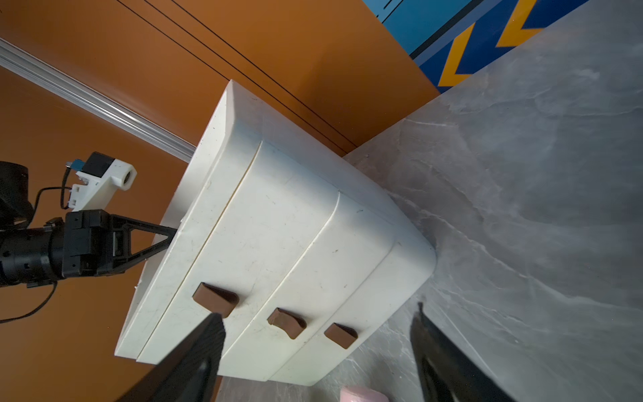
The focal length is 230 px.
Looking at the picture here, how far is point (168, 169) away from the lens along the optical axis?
0.706 m

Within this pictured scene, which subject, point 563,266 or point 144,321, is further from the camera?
point 144,321

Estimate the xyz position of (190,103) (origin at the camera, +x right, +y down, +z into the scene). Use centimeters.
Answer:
(-31.3, -22.0, 56.5)

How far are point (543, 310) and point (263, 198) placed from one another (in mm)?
231

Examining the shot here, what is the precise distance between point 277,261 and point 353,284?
0.276 ft

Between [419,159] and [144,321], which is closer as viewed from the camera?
[144,321]

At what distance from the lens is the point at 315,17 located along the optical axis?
0.355m

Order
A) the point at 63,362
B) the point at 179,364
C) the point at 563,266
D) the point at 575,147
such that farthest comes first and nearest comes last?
the point at 63,362
the point at 575,147
the point at 563,266
the point at 179,364

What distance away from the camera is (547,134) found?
224mm

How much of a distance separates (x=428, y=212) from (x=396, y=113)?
237 millimetres

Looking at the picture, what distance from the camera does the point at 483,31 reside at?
0.312 meters

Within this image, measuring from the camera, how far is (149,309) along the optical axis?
209mm

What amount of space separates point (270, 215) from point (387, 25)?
13.17 inches

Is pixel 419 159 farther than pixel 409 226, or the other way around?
pixel 419 159

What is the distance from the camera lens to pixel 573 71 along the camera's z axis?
0.229 metres

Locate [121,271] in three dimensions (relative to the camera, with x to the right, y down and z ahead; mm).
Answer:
(-246, 88, 286)

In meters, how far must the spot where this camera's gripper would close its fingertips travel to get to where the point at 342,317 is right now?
0.181

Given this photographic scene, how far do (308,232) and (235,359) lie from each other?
0.611ft

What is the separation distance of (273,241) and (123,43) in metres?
0.568

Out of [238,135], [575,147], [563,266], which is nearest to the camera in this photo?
[238,135]

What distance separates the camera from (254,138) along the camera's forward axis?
15.9cm

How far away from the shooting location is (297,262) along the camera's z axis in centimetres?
20.3

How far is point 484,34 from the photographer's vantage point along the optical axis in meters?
0.314

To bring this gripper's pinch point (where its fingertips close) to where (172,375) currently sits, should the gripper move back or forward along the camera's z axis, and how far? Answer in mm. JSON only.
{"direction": "back", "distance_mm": 30}

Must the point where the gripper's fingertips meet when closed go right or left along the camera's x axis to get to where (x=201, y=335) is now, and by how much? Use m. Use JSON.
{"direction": "left", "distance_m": 0.041}

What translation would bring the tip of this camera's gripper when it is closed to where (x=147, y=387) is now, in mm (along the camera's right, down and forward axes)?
(-46, -3, -35)

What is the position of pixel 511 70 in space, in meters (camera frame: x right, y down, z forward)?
(0.251, -0.150, 0.287)
